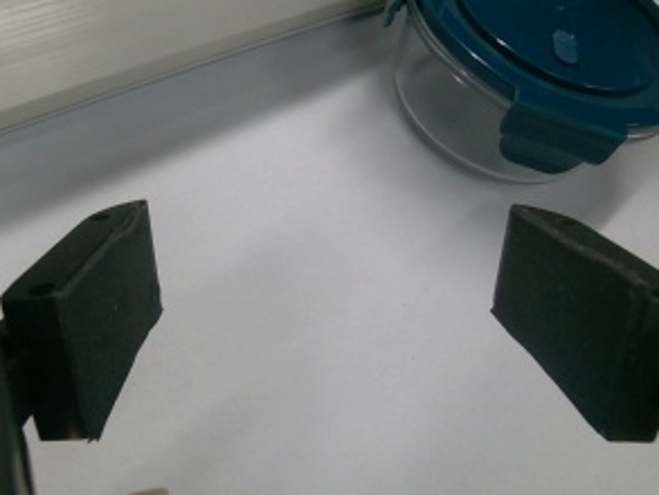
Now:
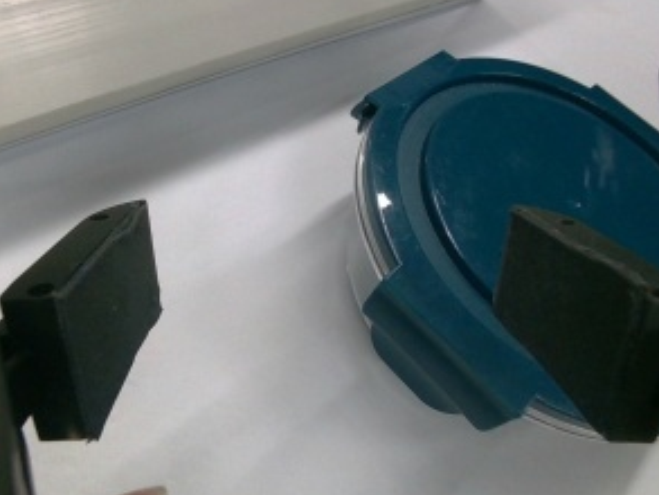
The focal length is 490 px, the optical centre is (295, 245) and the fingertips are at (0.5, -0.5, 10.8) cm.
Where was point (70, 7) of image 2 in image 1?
[41, 3]
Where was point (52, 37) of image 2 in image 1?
[22, 32]
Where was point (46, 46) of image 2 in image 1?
[14, 41]
